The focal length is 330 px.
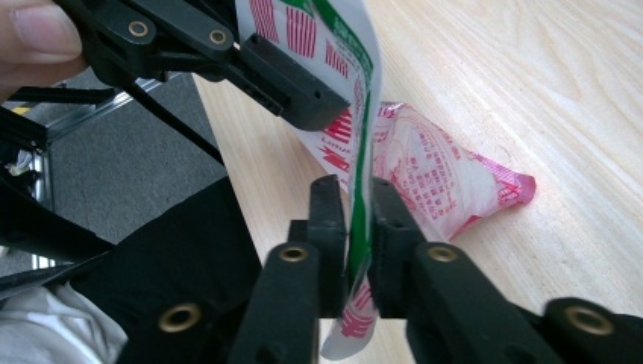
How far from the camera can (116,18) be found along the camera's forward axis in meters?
0.097

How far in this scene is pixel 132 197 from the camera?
1054 mm

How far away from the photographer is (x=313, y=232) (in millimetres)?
77

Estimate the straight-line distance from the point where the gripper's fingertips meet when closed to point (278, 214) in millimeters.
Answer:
132

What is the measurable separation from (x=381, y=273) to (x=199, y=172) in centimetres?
103.1

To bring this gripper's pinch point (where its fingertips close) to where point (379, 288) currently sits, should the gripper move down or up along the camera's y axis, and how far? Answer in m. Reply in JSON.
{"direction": "down", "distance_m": 0.019}

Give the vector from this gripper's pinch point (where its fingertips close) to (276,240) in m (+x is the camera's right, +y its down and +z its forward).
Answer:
(-0.040, 0.034, 0.118)

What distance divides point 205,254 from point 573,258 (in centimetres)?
30.1

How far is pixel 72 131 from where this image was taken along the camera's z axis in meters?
1.206

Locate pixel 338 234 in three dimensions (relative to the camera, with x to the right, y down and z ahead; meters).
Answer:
(0.004, 0.012, 0.078)

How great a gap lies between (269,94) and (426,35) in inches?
7.70

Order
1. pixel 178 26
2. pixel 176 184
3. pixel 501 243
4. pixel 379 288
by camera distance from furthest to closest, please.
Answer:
pixel 176 184 → pixel 501 243 → pixel 178 26 → pixel 379 288

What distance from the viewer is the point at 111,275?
0.335m

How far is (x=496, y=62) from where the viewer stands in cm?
23.6

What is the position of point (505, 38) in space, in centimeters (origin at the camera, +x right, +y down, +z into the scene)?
(13.6, -10.5, 24.1)

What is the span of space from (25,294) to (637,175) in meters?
0.483

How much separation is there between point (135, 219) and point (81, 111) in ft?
1.755

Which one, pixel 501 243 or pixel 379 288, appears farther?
pixel 501 243

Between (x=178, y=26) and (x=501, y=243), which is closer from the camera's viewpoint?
(x=178, y=26)

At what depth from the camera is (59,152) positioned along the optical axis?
1.195 metres

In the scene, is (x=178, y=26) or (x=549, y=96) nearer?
(x=178, y=26)

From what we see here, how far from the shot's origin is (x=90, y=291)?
1.051 ft

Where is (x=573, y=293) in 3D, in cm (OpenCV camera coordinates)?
(13.9, 6.2, 18.0)

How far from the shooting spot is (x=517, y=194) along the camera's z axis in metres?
0.194

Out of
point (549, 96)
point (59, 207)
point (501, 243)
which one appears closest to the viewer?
point (501, 243)

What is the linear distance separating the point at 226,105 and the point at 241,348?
0.857ft

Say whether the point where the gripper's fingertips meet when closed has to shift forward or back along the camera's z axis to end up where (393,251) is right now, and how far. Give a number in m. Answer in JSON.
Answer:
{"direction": "back", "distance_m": 0.037}
